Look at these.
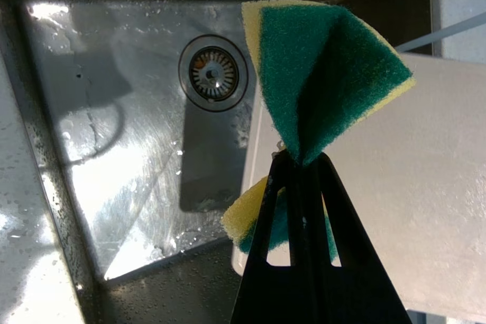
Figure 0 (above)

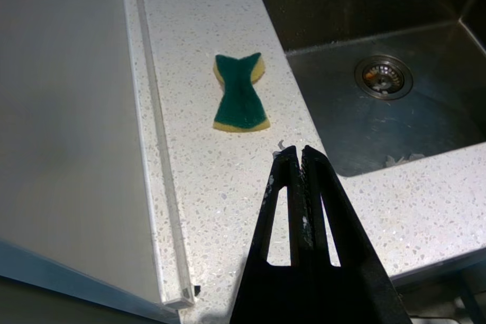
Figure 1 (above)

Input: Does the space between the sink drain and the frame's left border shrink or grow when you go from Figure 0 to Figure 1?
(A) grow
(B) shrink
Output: A
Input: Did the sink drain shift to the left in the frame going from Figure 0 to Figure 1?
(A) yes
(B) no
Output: B
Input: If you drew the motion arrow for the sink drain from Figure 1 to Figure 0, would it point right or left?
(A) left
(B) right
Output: A
